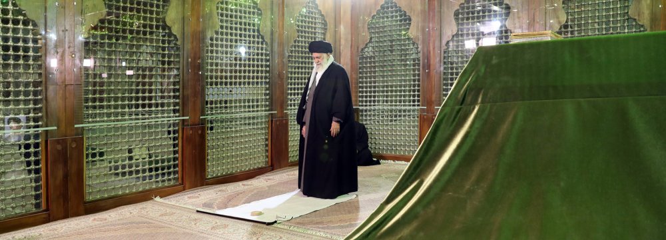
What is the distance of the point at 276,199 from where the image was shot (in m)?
4.39

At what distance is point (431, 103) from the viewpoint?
6.43 meters

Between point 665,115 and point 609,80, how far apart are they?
19cm

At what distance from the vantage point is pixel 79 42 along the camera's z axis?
3.94 m

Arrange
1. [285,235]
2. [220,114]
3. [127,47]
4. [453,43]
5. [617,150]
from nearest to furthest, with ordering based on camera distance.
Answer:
[617,150] < [285,235] < [127,47] < [220,114] < [453,43]

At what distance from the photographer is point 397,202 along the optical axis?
2004 mm

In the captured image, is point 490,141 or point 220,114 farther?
point 220,114

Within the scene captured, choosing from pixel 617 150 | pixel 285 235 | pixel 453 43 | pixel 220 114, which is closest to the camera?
pixel 617 150

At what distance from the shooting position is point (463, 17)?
624 cm

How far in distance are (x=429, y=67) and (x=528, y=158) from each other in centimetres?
479

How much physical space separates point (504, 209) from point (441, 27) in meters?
4.88

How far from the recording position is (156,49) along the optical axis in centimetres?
454

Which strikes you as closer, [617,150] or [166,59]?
[617,150]

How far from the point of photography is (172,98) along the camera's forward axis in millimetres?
4723

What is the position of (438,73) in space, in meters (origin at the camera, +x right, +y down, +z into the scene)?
(1.29, -0.57, 6.39)

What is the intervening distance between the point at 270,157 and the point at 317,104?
1.55 meters

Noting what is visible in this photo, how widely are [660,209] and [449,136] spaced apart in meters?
0.68

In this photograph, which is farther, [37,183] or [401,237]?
[37,183]

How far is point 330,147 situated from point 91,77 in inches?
77.6

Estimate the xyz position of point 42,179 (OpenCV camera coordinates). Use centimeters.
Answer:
(-207, 43, 374)

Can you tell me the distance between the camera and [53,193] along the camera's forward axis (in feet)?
12.4

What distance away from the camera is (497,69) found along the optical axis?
185cm

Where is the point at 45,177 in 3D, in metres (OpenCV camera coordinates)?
(-2.06, 0.41, 3.75)
